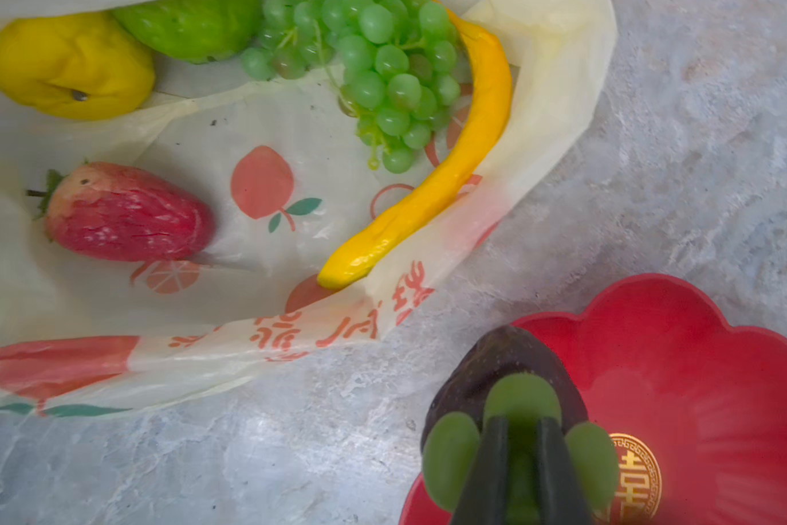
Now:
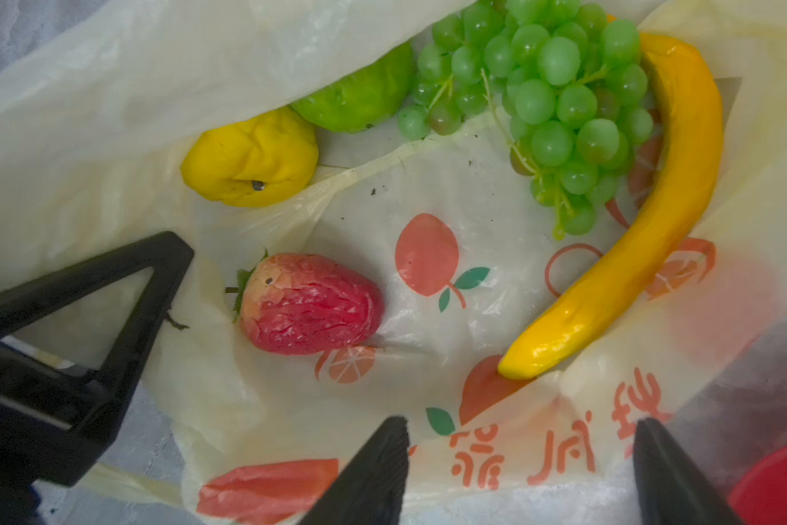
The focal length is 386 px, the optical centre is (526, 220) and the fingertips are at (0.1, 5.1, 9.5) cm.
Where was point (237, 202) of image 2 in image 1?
[53, 110]
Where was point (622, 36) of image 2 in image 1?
[433, 15]
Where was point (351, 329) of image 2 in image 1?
[174, 240]
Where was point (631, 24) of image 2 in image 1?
[448, 9]
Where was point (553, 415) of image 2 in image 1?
[356, 308]
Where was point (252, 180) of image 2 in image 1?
[72, 89]
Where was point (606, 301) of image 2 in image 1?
[408, 222]
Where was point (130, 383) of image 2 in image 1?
out of view
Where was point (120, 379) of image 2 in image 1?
out of view
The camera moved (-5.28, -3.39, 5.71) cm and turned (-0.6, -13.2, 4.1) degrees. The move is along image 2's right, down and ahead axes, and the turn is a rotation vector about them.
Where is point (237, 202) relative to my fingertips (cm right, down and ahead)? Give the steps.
In image 1: (53, 110)
Lens distortion: small, but non-square pixels can throw off triangulation
Estimated depth: about 20.8 cm
Right of the camera = (x - centre x) * depth / focal length = (237 - 526) * 20.8 / 386 = -15.6 cm
Down from the camera = (y - centre y) * depth / focal length = (202 - 220) * 20.8 / 386 = -1.0 cm
Offset = (right, down, depth) - fingertips = (-15.6, -1.0, 20.8) - (0.1, 5.1, 9.5) = (-15.7, -6.1, 11.3) cm
Between the fingers? no
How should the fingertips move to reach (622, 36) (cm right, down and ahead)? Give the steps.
In image 1: (433, 15)
Lens distortion: small
Corrected for the turn = (433, 15) rotated by (0.6, 13.2, -4.1) degrees = (509, 20)
Disparity in x = 509 - 622 = -113 px
Pixels from centre = 509 - 526 = -17 px
Depth = (focal length * move right - pixels from centre * move ahead) / disparity = (386 * (-5.28) - (-17) * 5.71) / (-113) = (-2038.08 - (-97.07)) / (-113) = -1941.01 / (-113) = 17.2 cm
Right of the camera: about 4.3 cm
Down from the camera: about -7.7 cm
Offset = (right, down, depth) - fingertips = (4.3, -7.7, 17.2) - (0.1, 5.1, 9.5) = (4.2, -12.8, 7.7) cm
Between the fingers? no
